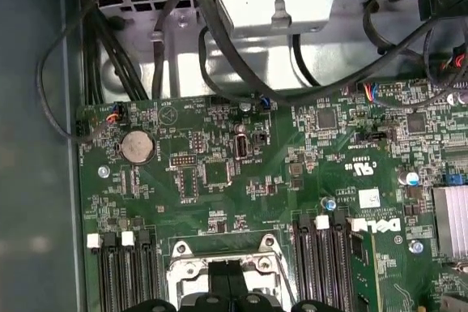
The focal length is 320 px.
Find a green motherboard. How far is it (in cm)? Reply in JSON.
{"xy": [332, 178], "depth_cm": 20.6}
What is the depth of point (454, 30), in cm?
22.3
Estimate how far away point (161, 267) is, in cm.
20.2
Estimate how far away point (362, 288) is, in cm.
18.4
